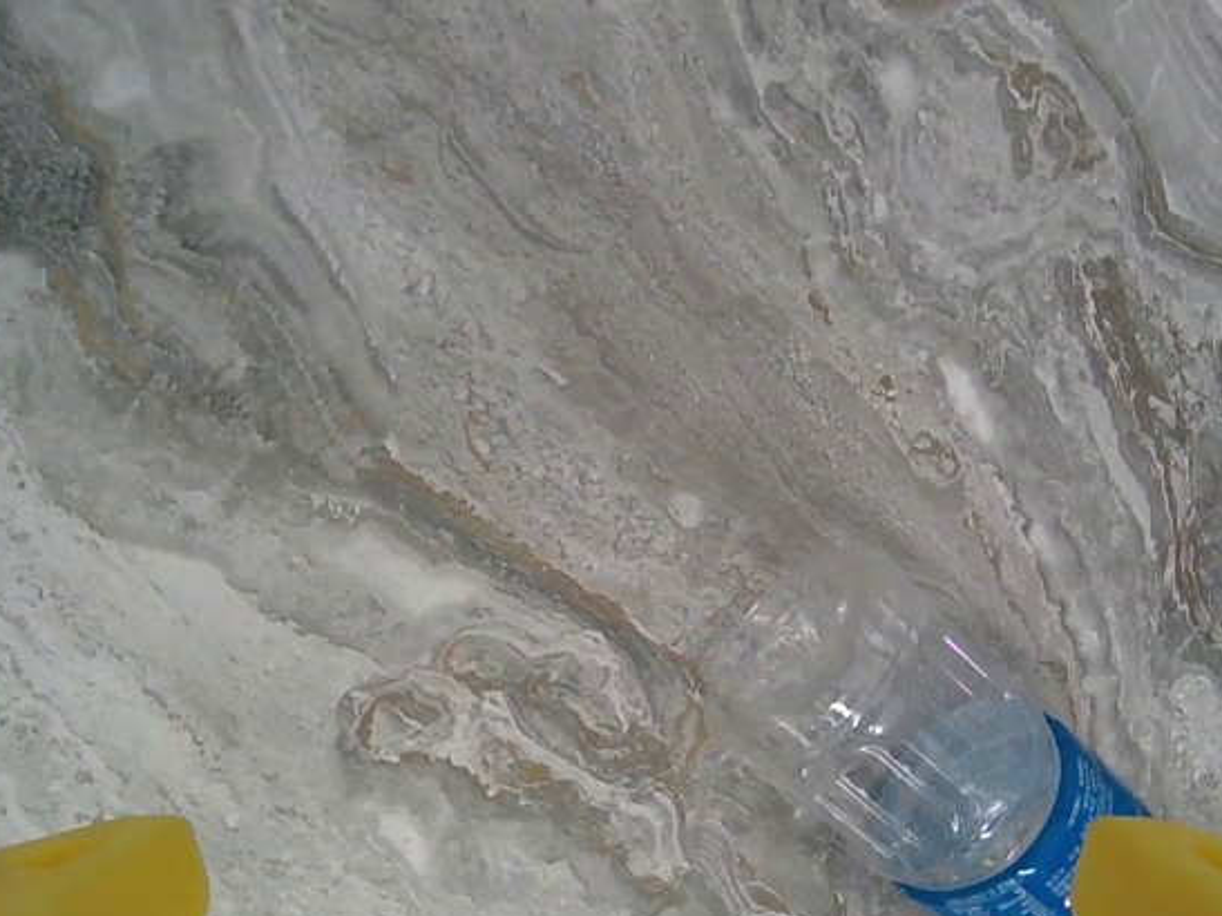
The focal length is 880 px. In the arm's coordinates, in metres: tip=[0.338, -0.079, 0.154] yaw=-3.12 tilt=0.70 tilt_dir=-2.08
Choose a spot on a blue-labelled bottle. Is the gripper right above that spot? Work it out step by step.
Blue-labelled bottle: at (950, 783)
Spot straight below the gripper: (417, 750)
Gap right in the image ≈ 0.132 m
Gap up in the image ≈ -0.010 m
Image right, in the arm's axes = (cos(yaw), sin(yaw)) = (cos(-3.12), sin(-3.12)) = (-1.000, -0.022)
Image up, in the arm's axes = (-sin(yaw), cos(yaw)) = (0.022, -1.000)
Move = gap right × image right + gap up × image up = 0.132 × (-1.000, -0.022) + (-0.010) × (0.022, -1.000) = (-0.132, 0.007) m
Goal = tip + move = (0.338, -0.079) + (-0.132, 0.007) = (0.206, -0.072) m
Length of the move = √((-0.132)² + 0.007²) = 0.132 m
Lined up (within 0.02 m)? 0.132 ≥ 0.02, so no
